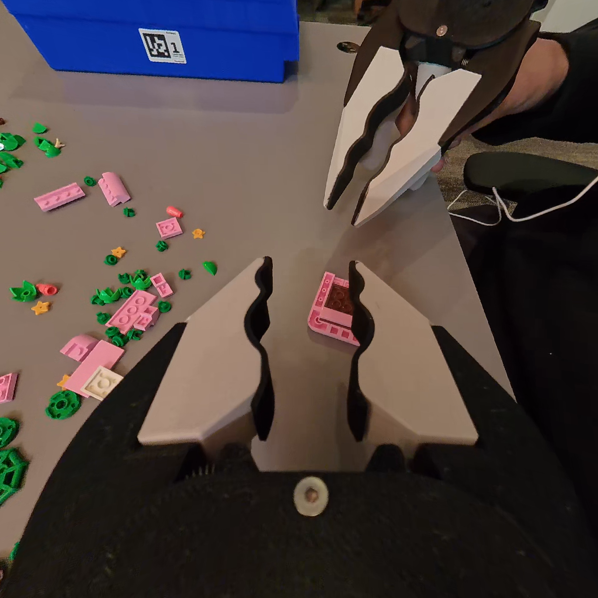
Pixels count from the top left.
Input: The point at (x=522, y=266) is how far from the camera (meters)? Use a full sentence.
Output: From where the picture was taken, the point at (x=522, y=266) is about 0.22 meters away.
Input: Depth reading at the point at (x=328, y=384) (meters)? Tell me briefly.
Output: The point at (x=328, y=384) is at a depth of 0.19 meters.
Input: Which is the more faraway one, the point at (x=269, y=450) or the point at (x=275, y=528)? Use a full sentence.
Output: Of the point at (x=269, y=450) and the point at (x=275, y=528), the more distant from the viewpoint is the point at (x=269, y=450).
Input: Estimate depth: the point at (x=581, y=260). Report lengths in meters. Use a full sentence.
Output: From the lens, the point at (x=581, y=260) is about 0.19 meters away.
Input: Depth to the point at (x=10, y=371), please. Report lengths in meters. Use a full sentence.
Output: The camera is separated from the point at (x=10, y=371) by 0.19 meters.
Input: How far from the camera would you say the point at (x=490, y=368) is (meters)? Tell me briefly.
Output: The depth at the point at (x=490, y=368) is 0.20 meters.
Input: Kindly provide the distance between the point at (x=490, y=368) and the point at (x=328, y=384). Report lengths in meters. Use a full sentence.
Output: The vector from the point at (x=490, y=368) to the point at (x=328, y=384) has a length of 0.12 meters.
